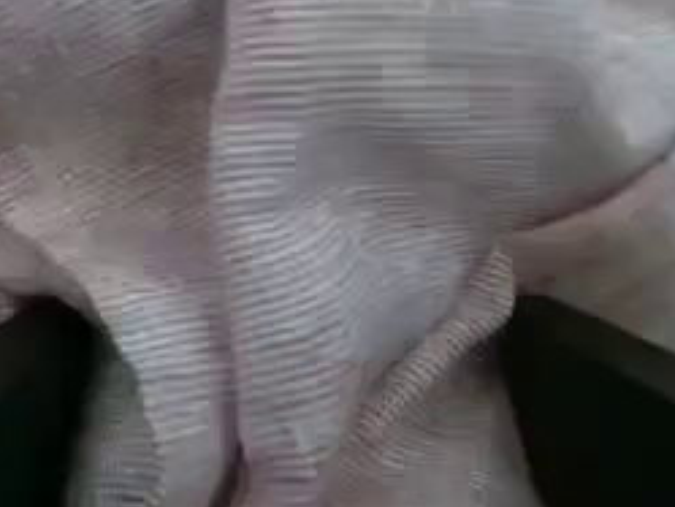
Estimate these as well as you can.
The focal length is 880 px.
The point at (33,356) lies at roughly 3.2 inches from the camera.
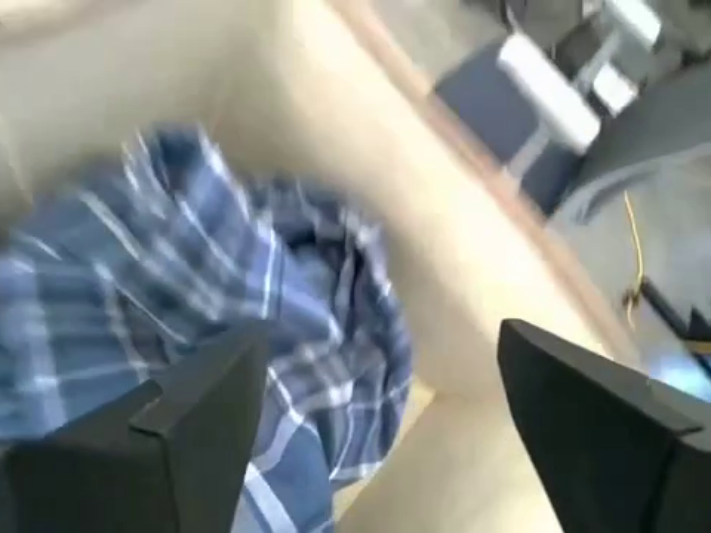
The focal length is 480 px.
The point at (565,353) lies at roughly 3.4 inches from the camera.
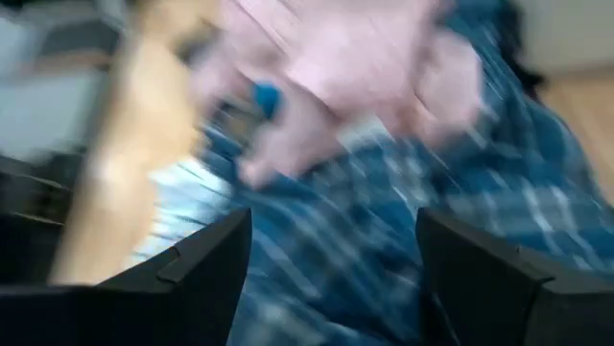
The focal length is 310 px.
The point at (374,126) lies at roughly 7.9 inches from the camera.
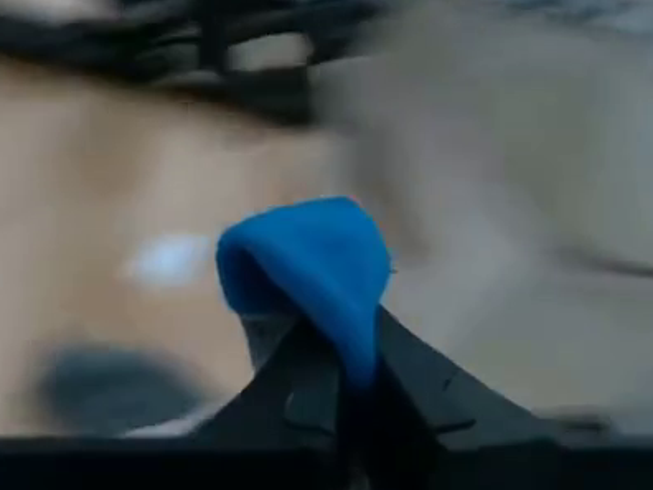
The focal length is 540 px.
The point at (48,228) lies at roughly 14.6 inches from the camera.
